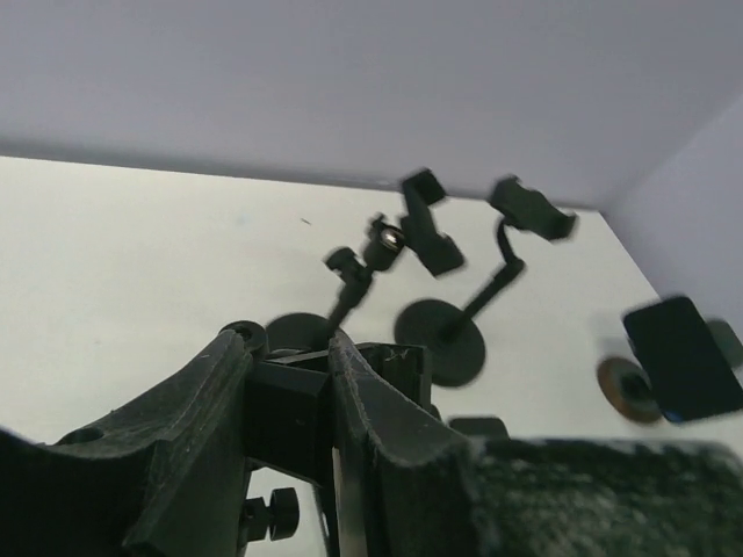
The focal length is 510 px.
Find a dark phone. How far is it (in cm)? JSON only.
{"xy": [698, 393], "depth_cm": 53.1}
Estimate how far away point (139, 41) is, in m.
0.500
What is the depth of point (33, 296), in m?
0.470
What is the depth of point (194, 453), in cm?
7.6
